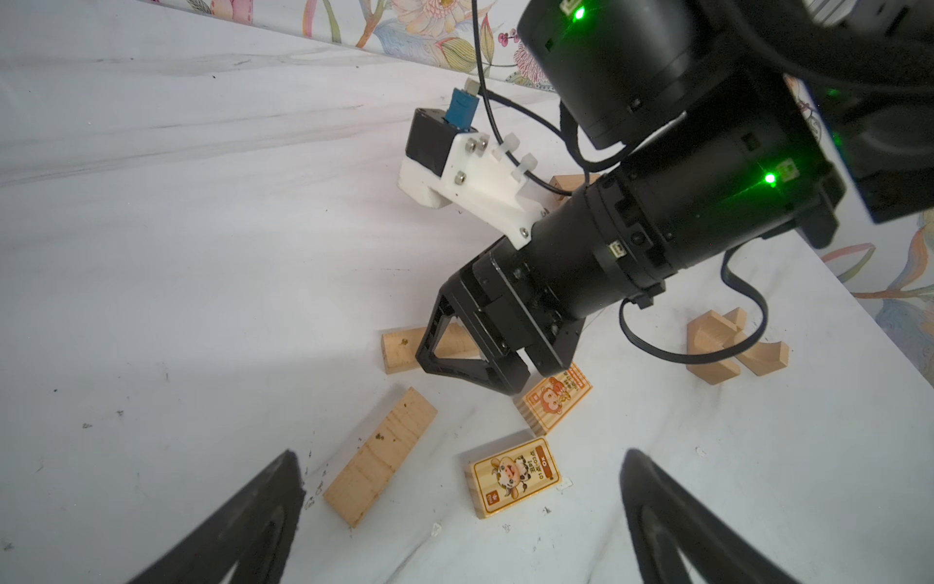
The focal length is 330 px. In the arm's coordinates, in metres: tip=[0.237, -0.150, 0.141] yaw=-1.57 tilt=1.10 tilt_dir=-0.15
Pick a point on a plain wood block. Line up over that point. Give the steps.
Plain wood block: pixel (361, 481)
Spot straight below the gripper: (396, 505)
Offset right in the picture ≈ -0.023 m
Offset up in the picture ≈ 0.010 m
Picture right, in the arm's axes = (cos(yaw), sin(yaw)) = (cos(-1.57), sin(-1.57)) = (0.001, -1.000)
Picture up, in the arm's axes = (-sin(yaw), cos(yaw)) = (1.000, 0.001)
Move = offset right × picture right + offset up × picture up = -0.023 × (0.001, -1.000) + 0.010 × (1.000, 0.001) = (0.010, 0.023) m
Target = tip + move = (0.237, -0.150) + (0.010, 0.023) = (0.247, -0.127) m
Length of the move = √(0.010² + 0.023²) = 0.025 m
Lined up to begin with (within 0.02 m)? 0.025 ≥ 0.02, so no
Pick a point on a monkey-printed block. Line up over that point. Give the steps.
Monkey-printed block: pixel (507, 477)
Spot straight below the gripper: (396, 505)
Offset right in the picture ≈ 0.067 m
Offset up in the picture ≈ 0.014 m
Picture right, in the arm's axes = (cos(yaw), sin(yaw)) = (cos(-1.57), sin(-1.57)) = (0.001, -1.000)
Picture up, in the arm's axes = (-sin(yaw), cos(yaw)) = (1.000, 0.001)
Move = offset right × picture right + offset up × picture up = 0.067 × (0.001, -1.000) + 0.014 × (1.000, 0.001) = (0.014, -0.067) m
Target = tip + move = (0.237, -0.150) + (0.014, -0.067) = (0.251, -0.217) m
Length of the move = √(0.014² + (-0.067)²) = 0.068 m
Lined up to begin with (within 0.02 m)? 0.068 ≥ 0.02, so no
